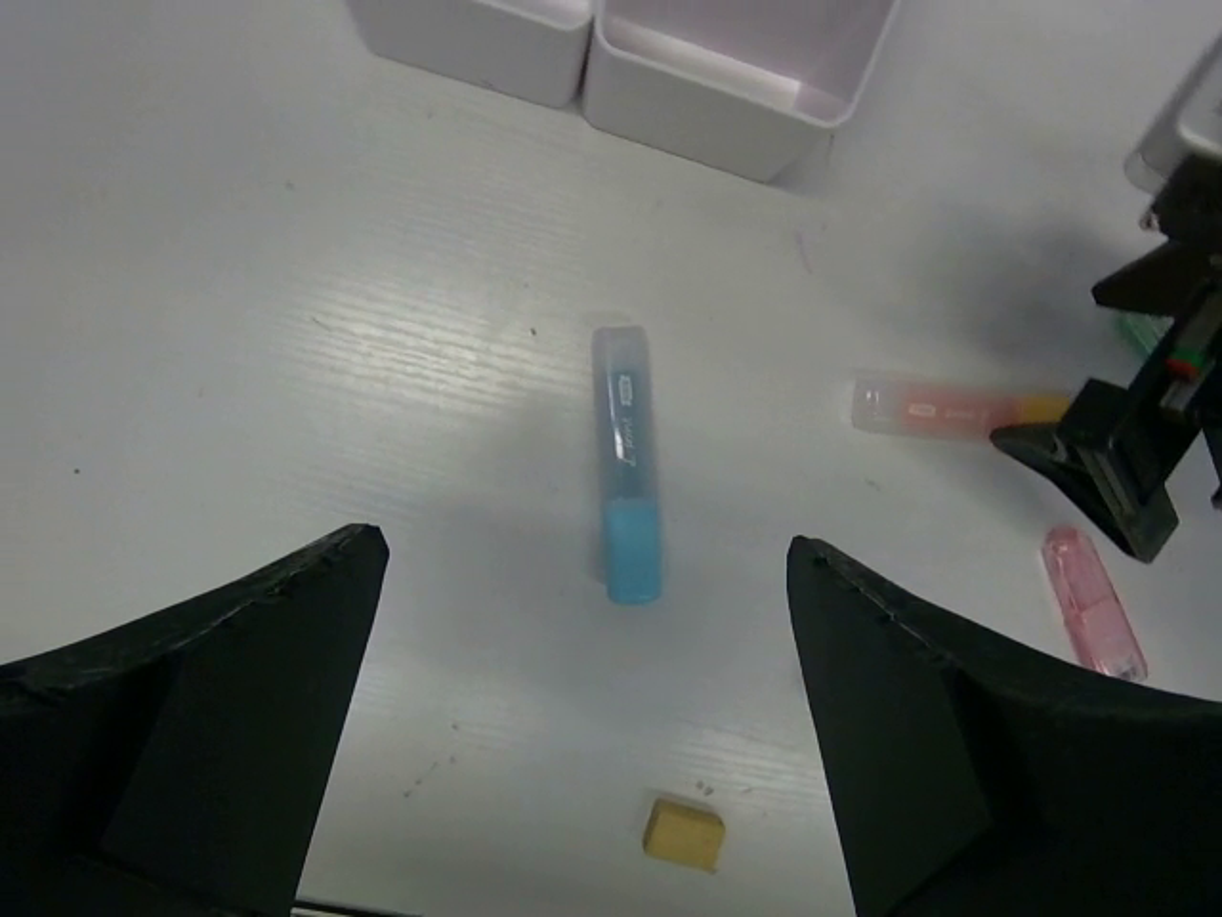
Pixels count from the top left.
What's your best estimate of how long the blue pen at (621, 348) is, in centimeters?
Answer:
I'd say 12cm.
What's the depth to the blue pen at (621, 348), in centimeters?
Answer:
32cm, roughly.
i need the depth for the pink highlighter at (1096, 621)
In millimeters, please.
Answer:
About 352mm.
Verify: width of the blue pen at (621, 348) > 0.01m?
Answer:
yes
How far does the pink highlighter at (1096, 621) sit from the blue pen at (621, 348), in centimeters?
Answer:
26cm
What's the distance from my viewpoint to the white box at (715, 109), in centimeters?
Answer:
27cm or so.
